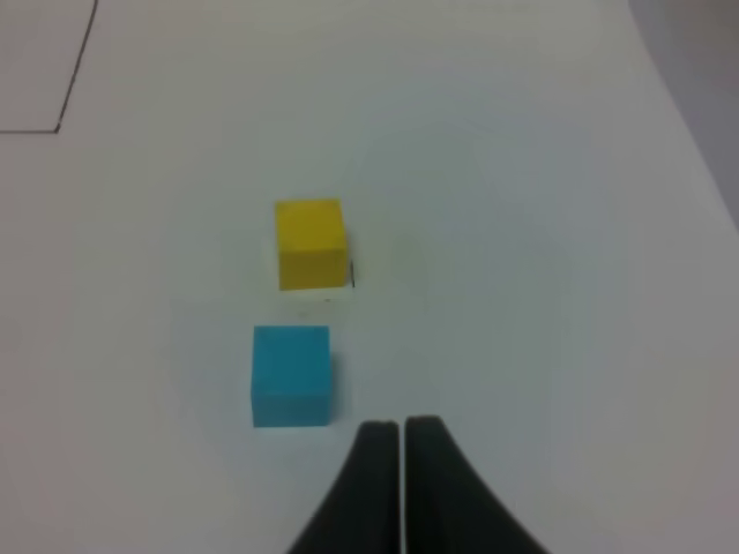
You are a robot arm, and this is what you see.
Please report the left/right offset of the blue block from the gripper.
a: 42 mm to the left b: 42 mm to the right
a: 42 mm to the left

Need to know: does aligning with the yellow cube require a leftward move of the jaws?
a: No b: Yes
b: Yes

